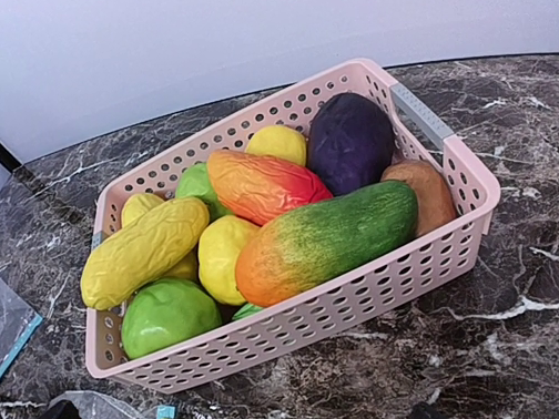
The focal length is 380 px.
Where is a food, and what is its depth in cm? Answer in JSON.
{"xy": [317, 242], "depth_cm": 20.4}
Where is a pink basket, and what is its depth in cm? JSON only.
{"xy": [438, 257], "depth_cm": 21.5}
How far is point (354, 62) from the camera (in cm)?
31.4
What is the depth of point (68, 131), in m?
0.72
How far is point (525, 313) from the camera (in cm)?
21.1
